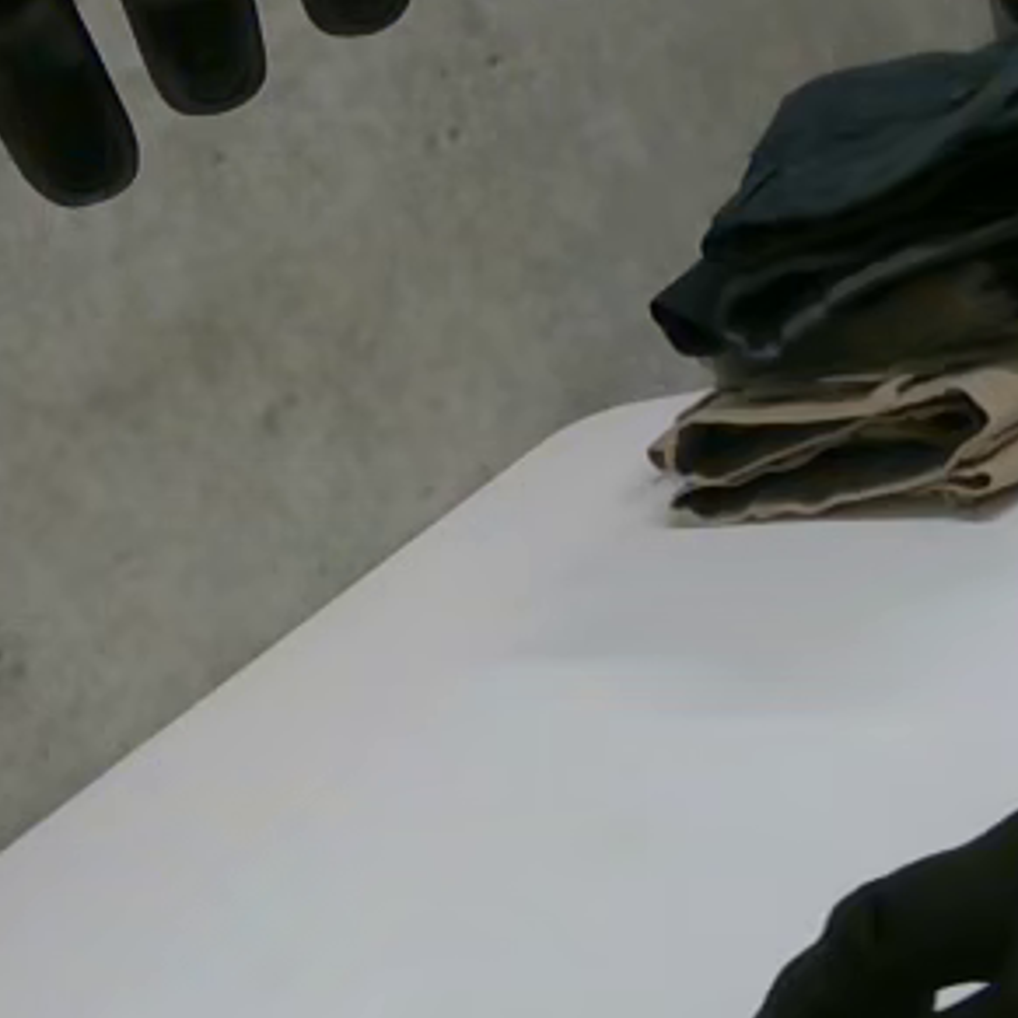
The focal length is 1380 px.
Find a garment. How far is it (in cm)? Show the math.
Location: (953, 435)
Edges: (917, 376), (947, 506)
Span in the image = √((947 − 917)² + (506 − 376)²) = 133 px
Physical span ≈ 5.5 cm
Distance from the camera = focal length × physical span ÷ span in the image = 1380 × 5.5 ÷ 133 = 57.1 cm
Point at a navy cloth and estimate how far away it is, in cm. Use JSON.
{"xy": [995, 155], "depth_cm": 50.4}
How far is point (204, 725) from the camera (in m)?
0.68
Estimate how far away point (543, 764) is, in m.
0.49
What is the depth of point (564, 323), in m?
0.97
